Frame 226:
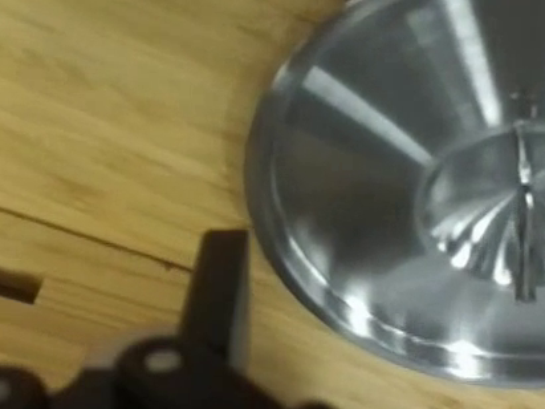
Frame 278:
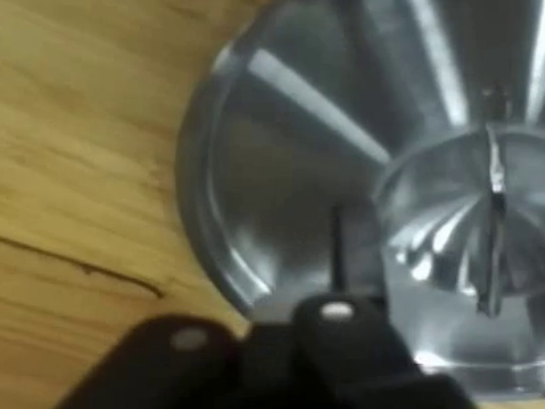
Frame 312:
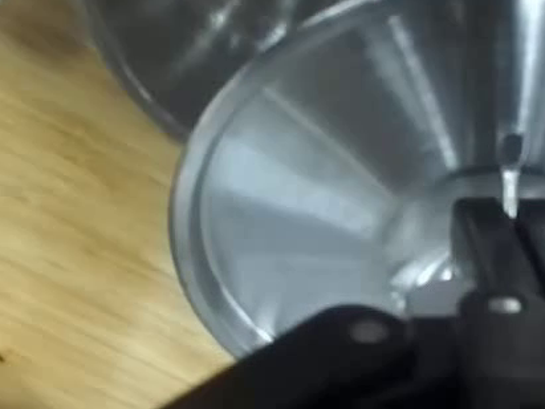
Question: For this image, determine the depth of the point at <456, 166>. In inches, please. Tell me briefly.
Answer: 6.6 inches, roughly.

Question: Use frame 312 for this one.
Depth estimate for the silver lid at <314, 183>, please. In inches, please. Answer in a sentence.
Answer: Its depth is about 6.9 inches.

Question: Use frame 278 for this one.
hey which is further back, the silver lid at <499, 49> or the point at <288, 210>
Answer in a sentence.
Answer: The point at <288, 210> lies farther out.

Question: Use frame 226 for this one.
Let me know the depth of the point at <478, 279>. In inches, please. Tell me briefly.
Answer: Approximately 8.8 inches.

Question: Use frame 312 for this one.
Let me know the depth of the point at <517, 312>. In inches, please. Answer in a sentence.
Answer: The camera is 4.9 inches from the point at <517, 312>.

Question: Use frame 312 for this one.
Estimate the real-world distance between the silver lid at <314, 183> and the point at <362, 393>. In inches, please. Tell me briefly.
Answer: Looks like 2.6 inches.

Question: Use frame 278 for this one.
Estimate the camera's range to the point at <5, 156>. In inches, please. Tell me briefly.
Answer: About 8.0 inches from the camera.

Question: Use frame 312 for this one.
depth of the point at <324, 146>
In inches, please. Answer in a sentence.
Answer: It's about 6.8 inches away.

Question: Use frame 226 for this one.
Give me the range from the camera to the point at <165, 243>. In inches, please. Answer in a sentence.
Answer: It's about 9.7 inches away.

